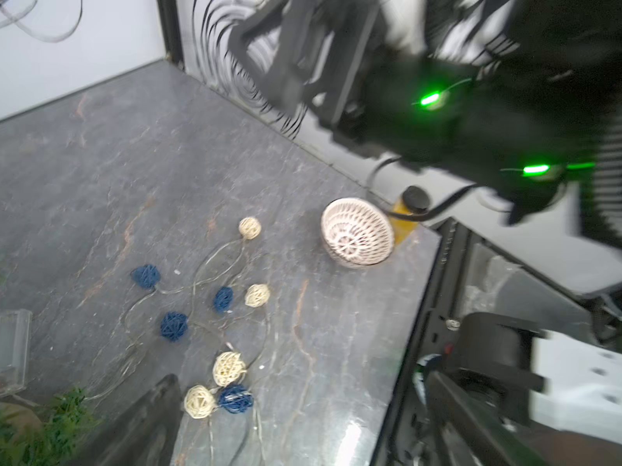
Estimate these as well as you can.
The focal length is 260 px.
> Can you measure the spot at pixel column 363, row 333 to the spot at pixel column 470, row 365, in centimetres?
14.5 cm.
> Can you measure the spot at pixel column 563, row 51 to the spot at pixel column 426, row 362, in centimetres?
33.8 cm.
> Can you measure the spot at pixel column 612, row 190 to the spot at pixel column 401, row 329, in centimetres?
31.6 cm.
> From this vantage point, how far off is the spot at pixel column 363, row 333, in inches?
14.6 in.
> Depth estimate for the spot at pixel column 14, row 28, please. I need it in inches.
15.4 in.
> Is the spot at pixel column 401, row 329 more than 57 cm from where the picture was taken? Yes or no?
No.
